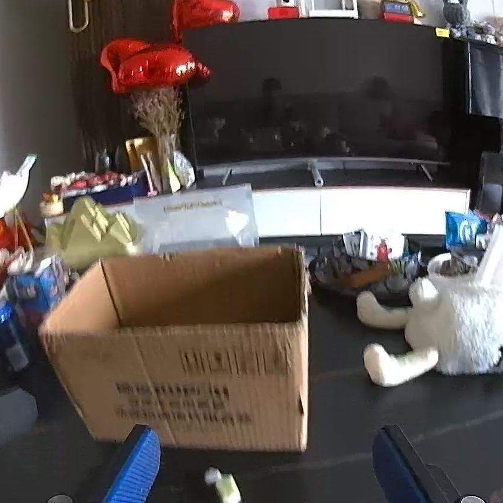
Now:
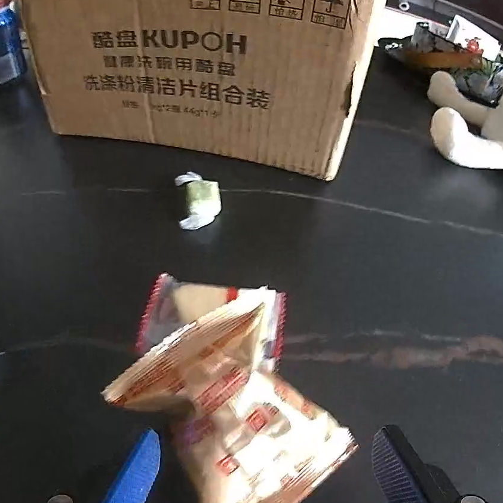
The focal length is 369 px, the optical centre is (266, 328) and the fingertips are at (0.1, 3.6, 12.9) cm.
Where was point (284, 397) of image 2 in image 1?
out of view
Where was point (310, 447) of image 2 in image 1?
out of view
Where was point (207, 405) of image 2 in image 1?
out of view
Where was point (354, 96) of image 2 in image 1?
[304, 404]
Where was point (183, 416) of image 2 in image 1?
out of view
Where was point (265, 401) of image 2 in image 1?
out of view
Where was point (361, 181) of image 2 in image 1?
[322, 433]
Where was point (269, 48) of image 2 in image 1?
[243, 391]
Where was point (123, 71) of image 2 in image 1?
[145, 408]
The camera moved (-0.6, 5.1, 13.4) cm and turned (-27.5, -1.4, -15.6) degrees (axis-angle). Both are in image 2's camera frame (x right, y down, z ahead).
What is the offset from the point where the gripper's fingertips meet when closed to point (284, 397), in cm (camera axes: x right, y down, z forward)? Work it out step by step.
In image 1: out of view, so can't triangulate
Depth by eye: about 12.4 cm
Right of the camera = (x - centre x) * depth / focal length = (284 - 266) * 12.4 / 369 = 0.6 cm
Down from the camera = (y - centre y) * depth / focal length = (397 - 328) * 12.4 / 369 = 2.3 cm
From the fingertips = (right, down, depth) - fingertips = (0.6, 2.3, 12.4) - (0.1, 3.6, 12.9) = (0.5, -1.3, -0.5) cm
Between the fingers? maybe
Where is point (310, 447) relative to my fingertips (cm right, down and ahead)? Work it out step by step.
In image 1: out of view, so can't triangulate
Depth by eye: about 13.2 cm
Right of the camera: about 1.7 cm
Down from the camera: about 4.4 cm
From the fingertips = (right, down, depth) - fingertips = (1.7, 4.4, 13.2) - (0.1, 3.6, 12.9) = (1.6, 0.8, 0.3) cm
Between the fingers? yes
